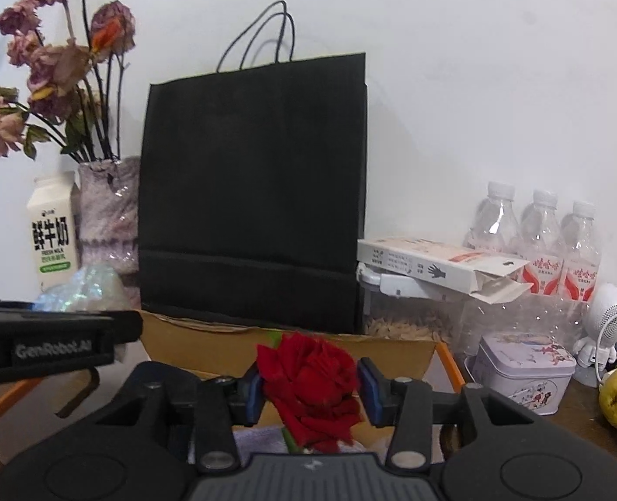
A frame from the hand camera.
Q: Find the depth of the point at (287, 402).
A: 10.7 centimeters.
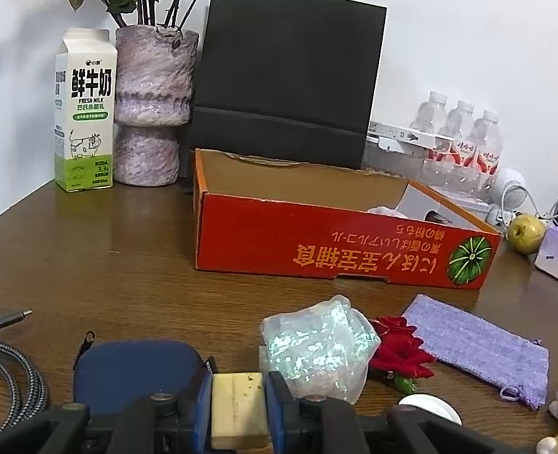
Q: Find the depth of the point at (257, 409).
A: 11.7 centimeters.
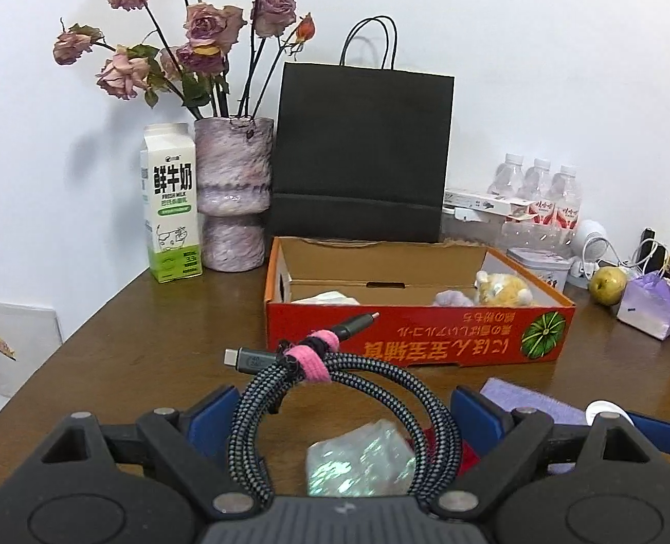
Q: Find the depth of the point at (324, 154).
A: 54.4 centimeters.
